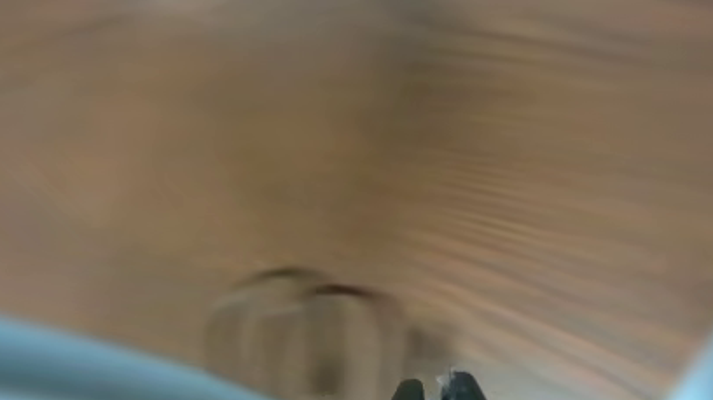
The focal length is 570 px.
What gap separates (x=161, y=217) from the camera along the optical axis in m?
0.575

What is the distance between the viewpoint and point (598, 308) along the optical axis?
311 mm

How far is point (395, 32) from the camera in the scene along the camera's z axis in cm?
43.7

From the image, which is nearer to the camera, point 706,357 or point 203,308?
point 706,357

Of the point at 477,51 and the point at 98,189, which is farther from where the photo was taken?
the point at 98,189

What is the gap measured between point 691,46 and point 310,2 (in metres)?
0.309

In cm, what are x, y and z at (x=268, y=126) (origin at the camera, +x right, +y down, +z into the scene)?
(-7.4, -6.3, 50.5)

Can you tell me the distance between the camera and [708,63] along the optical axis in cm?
29.8

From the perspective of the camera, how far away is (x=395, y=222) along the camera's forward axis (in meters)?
0.408

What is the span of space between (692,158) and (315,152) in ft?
0.907

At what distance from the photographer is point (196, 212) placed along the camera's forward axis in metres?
0.543

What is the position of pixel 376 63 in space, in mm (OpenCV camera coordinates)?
(17, -104, 442)

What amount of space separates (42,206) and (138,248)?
0.675 ft

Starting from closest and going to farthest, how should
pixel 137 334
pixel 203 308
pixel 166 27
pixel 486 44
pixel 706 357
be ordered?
pixel 706 357
pixel 486 44
pixel 203 308
pixel 137 334
pixel 166 27

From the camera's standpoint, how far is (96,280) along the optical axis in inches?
24.60

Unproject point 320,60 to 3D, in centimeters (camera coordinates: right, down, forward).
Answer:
(-2.7, -11.5, 48.0)

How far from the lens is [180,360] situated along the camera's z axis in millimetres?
524

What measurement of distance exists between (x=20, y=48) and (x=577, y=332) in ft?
2.681

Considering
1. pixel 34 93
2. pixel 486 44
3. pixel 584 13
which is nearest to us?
pixel 584 13

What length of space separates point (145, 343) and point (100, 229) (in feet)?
0.484

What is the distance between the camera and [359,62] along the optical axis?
0.454 meters

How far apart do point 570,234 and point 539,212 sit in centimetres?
2.5
